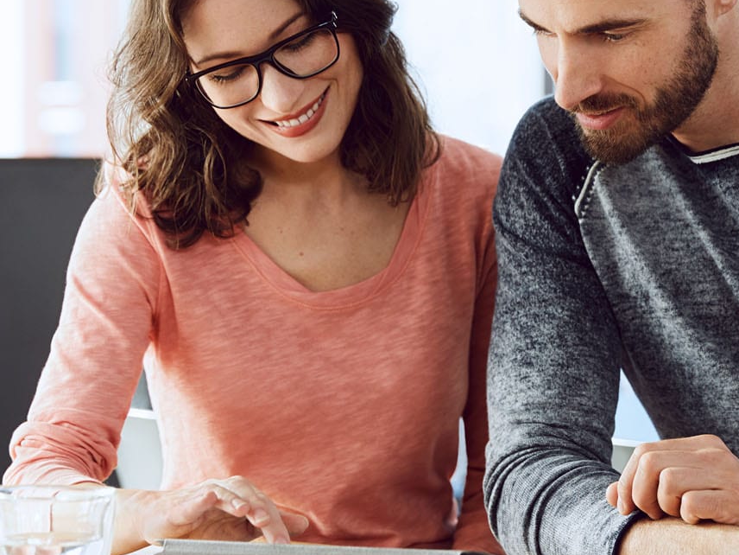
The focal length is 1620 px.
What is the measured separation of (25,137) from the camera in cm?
500

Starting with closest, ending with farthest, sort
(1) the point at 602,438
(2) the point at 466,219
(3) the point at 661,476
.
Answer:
(3) the point at 661,476
(1) the point at 602,438
(2) the point at 466,219

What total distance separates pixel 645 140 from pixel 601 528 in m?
0.41

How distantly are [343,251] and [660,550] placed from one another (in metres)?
0.60

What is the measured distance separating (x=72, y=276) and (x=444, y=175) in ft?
1.28

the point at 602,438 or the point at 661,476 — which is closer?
the point at 661,476

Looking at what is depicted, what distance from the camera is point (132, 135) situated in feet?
5.47

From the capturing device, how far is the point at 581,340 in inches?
57.2

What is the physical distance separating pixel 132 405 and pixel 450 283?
1.90ft

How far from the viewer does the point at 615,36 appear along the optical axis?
142cm

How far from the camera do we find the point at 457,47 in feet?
14.8

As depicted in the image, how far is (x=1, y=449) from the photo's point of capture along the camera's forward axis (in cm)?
253

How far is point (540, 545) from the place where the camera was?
4.17 feet

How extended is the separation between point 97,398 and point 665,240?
0.54m

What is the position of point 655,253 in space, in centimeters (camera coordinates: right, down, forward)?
(27, -2, 150)

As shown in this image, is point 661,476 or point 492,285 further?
point 492,285

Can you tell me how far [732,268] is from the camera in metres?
1.46

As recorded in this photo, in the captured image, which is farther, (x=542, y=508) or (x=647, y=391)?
(x=647, y=391)

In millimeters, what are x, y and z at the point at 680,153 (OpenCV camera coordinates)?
(294, -117, 1511)

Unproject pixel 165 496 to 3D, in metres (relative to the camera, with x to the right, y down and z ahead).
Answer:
(-0.16, 0.17, 1.29)

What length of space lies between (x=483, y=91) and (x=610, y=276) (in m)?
2.97

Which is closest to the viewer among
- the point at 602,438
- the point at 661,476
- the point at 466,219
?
the point at 661,476

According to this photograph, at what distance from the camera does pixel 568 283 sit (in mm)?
1499
